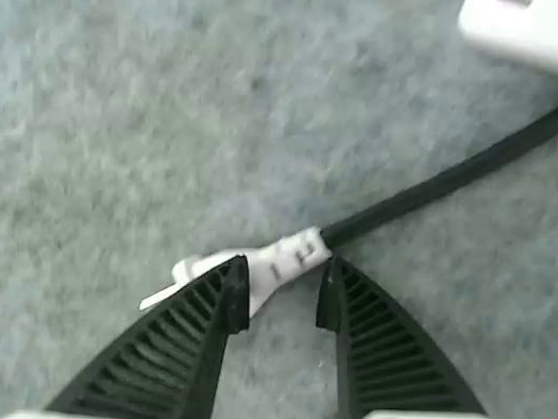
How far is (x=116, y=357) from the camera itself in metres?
0.090

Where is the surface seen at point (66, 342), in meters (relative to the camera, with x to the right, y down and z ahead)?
(-0.067, 0.042, 0.154)

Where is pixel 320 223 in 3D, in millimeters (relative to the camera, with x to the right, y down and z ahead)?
(11, 4, 130)

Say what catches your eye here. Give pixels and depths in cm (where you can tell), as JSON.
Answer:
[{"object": "black cord", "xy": [447, 181]}, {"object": "loose two-prong plug", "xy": [280, 251], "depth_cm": 12.4}]

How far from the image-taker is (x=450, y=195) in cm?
12.0

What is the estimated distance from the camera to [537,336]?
116 millimetres

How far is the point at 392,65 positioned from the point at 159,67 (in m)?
0.068

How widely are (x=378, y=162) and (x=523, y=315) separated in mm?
51

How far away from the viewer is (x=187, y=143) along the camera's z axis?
0.141 m

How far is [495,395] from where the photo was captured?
0.390 ft

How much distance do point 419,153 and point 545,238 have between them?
0.036 m

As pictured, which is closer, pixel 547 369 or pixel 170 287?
pixel 547 369

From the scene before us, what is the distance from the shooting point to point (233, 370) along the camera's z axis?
138 millimetres

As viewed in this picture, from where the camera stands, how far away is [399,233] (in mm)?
124

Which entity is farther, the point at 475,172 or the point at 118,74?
the point at 118,74

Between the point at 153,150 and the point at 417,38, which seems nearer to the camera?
the point at 417,38

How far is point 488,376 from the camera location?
11.9 centimetres

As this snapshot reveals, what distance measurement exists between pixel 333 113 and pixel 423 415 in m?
0.078
